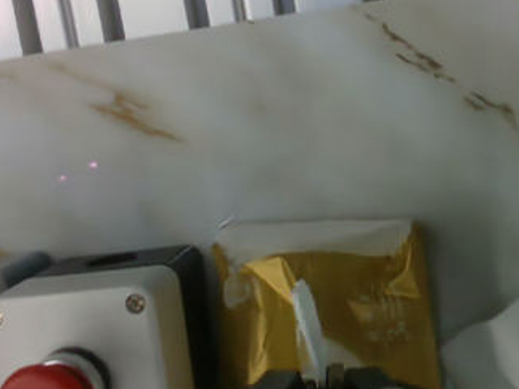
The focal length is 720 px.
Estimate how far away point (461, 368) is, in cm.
33.0
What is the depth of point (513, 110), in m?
0.316
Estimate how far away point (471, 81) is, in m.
0.316
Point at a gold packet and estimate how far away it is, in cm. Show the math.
Pixel: (357, 257)
Edges: (219, 310), (429, 304)
Apparent size = √((429 − 219)² + (310 − 304)²) = 210 px
True size ≈ 9.2 cm
Depth = focal length × true size ÷ apparent size = 720 × 9.2 ÷ 210 = 31.5 cm
